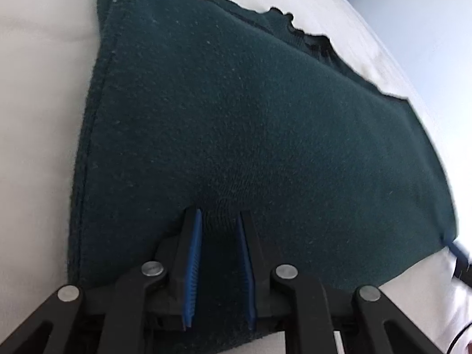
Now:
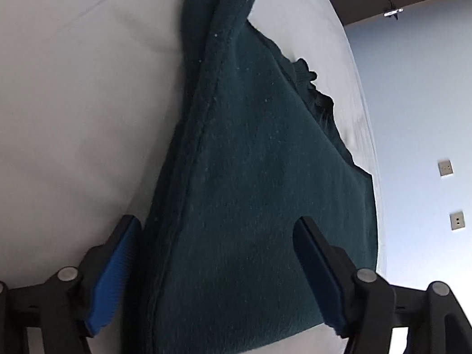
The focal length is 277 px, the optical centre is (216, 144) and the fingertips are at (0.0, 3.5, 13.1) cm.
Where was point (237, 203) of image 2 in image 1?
[186, 155]
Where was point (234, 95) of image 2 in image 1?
[151, 45]
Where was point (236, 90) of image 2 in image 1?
[155, 41]
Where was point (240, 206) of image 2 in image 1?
[194, 158]
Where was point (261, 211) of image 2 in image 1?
[234, 160]
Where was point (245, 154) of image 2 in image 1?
[183, 99]
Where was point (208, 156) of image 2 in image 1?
[117, 108]
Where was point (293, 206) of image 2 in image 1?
[293, 142]
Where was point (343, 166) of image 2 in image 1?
[364, 93]
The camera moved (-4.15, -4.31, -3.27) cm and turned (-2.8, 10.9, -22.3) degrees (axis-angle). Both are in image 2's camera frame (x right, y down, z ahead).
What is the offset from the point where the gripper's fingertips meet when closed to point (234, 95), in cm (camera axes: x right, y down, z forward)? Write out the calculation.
In image 1: (151, 45)
Lens distortion: small
Corrected for the turn = (151, 45) rotated by (2.8, -10.9, 22.3) degrees = (141, -5)
Disparity in y = -5 - 95 = -100 px
Pixels from centre = -5 - 144 = -149 px
Depth = (focal length · move down - pixels from centre · move ahead) / disparity = (277 · (-4.31) - (-149) · (-3.27)) / (-100) = (-1193.87 - 487.23) / (-100) = -1681.1 / (-100) = 16.8 cm
Right of the camera = (x - centre x) · depth / focal length = (234 - 216) · 16.8 / 277 = 1.1 cm
Down from the camera = (y - centre y) · depth / focal length = (95 - 144) · 16.8 / 277 = -3.0 cm
From the fingertips = (right, down, depth) - fingertips = (1.1, -3.0, 16.8) - (0.0, 3.5, 13.1) = (1.1, -6.5, 3.7) cm
Would closing now pinch that exact spot? no
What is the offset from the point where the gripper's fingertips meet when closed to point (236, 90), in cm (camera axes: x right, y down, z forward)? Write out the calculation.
In image 1: (155, 41)
Lens distortion: small
Corrected for the turn = (155, 41) rotated by (2.8, -10.9, 22.3) degrees = (147, -7)
Disparity in y = -7 - 90 = -97 px
Pixels from centre = -7 - 144 = -151 px
Depth = (focal length · move down - pixels from centre · move ahead) / disparity = (277 · (-4.31) - (-151) · (-3.27)) / (-97) = (-1193.87 - 493.77) / (-97) = -1687.64 / (-97) = 17.4 cm
Right of the camera = (x - centre x) · depth / focal length = (236 - 216) · 17.4 / 277 = 1.3 cm
Down from the camera = (y - centre y) · depth / focal length = (90 - 144) · 17.4 / 277 = -3.4 cm
From the fingertips = (right, down, depth) - fingertips = (1.3, -3.4, 17.4) - (0.0, 3.5, 13.1) = (1.3, -6.9, 4.3) cm
Would closing now pinch that exact spot? no
